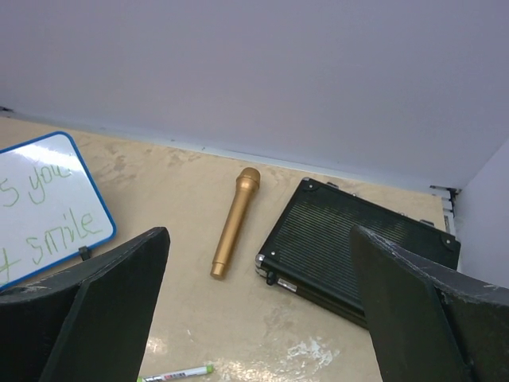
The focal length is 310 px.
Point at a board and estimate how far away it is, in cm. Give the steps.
Position in the image: (56, 214)
Edges: (8, 148), (60, 262)
Size in pixels = sqrt((60 - 8)^2 + (262 - 148)^2) = 125 px
Actual size ≈ 20.9 cm
Distance from the camera = focal length * actual size / size in pixels = 310 * 20.9 / 125 = 51.8 cm
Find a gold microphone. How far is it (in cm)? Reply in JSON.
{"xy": [248, 181], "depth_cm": 62.4}
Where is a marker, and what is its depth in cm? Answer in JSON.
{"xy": [207, 369], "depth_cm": 46.1}
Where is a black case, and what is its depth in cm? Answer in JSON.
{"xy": [303, 256], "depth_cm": 50.4}
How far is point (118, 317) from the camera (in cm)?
9.0
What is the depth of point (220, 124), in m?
0.691
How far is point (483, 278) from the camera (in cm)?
53.4
